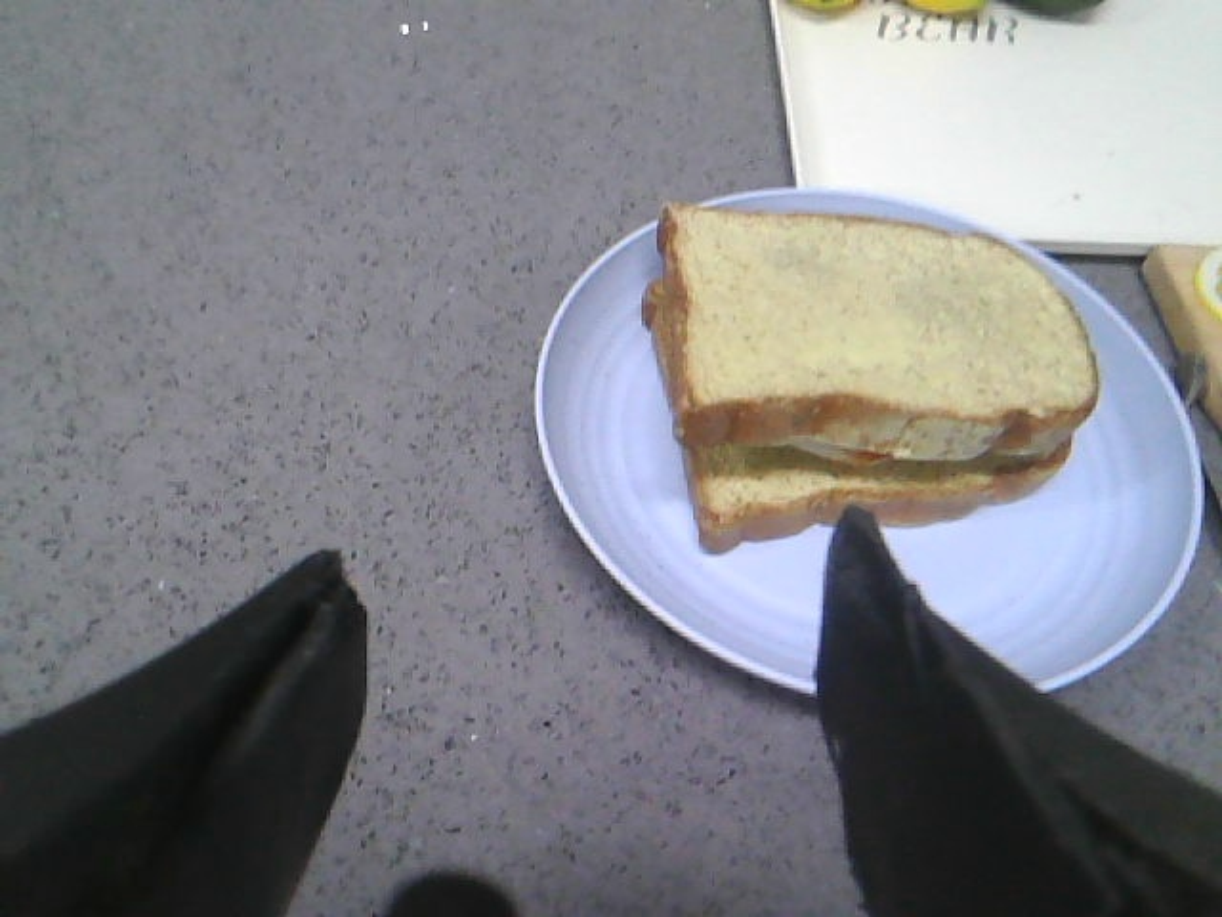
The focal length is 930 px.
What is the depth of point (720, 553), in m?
0.319
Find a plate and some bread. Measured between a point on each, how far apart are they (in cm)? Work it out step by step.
Plate: at (1054, 577), depth: about 31.6 cm
Bread: at (850, 339), depth: about 30.4 cm
Gap in the image plane: about 10.6 cm
Depth gap = 31.6 - 30.4 = 1.2 cm
Distance = sqrt(gap in the image plane^2 + depth gap^2) = sqrt(10.6^2 + 1.2^2) = 10.7 cm
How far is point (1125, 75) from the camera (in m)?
0.505
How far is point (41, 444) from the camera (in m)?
0.342
